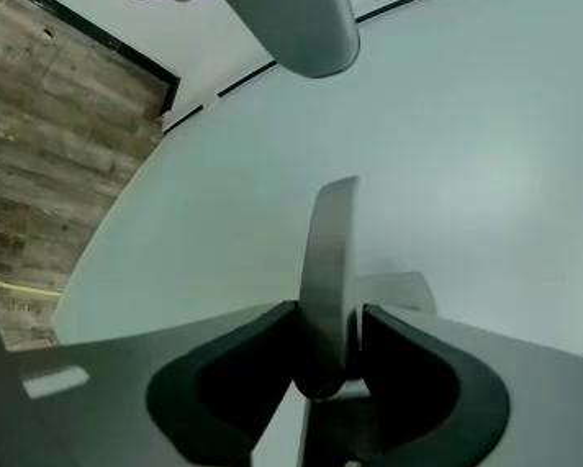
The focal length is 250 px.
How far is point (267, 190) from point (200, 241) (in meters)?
0.267

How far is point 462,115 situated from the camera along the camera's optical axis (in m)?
0.328

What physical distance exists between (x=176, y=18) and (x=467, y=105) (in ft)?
2.905

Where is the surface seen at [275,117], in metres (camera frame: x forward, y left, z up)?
(0.598, 0.047, 0.299)

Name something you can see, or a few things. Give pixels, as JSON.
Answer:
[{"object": "flat metal door handle", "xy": [331, 240]}]

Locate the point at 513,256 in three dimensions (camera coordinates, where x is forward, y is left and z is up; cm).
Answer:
(27.1, -31.1, -4.6)

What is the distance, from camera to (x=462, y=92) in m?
0.327

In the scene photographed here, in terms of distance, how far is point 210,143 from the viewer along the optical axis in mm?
750

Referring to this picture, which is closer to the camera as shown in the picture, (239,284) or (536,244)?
(536,244)

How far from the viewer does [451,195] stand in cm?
33.6

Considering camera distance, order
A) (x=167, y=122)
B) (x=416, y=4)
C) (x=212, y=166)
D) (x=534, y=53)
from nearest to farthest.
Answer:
(x=534, y=53) → (x=416, y=4) → (x=212, y=166) → (x=167, y=122)

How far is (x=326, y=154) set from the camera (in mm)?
491

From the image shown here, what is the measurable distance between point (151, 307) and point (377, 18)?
1.098m

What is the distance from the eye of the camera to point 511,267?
0.271 meters

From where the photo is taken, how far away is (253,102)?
26.09 inches

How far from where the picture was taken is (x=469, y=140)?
321mm

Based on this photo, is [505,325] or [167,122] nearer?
[505,325]

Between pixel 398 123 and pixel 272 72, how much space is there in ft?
1.437
